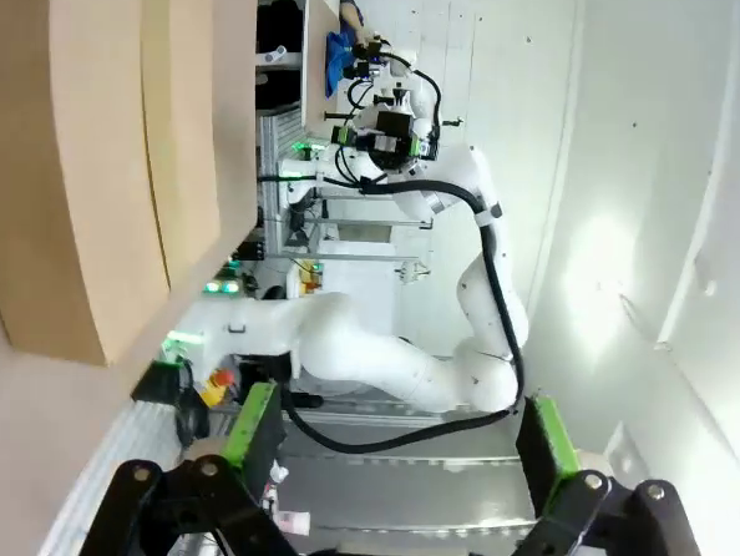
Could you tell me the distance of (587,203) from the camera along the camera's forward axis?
3069mm

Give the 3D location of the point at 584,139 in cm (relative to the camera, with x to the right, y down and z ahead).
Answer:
(162.4, -105.8, 305.1)

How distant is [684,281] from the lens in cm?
205.3

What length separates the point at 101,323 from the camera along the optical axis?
25.8 cm

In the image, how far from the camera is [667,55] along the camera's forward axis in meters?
2.044

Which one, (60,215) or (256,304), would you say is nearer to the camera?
(60,215)

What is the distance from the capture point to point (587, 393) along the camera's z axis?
2974mm

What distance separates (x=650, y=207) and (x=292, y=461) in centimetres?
309.7

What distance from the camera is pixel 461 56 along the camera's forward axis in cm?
299.5

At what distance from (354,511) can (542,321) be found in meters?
2.217

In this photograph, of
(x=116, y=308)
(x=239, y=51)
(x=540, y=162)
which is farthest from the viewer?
(x=540, y=162)

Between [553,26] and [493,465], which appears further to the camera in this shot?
[493,465]

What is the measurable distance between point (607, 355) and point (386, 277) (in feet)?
5.792

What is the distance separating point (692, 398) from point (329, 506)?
98.10 inches

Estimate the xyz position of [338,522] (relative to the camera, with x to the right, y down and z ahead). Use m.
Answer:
(-0.224, 1.724, 2.863)

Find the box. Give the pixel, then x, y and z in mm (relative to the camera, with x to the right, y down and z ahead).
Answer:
(96,157), at (-170, -76, 239)

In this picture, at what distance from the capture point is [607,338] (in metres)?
2.797

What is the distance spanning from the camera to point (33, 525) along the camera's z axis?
26.4 centimetres
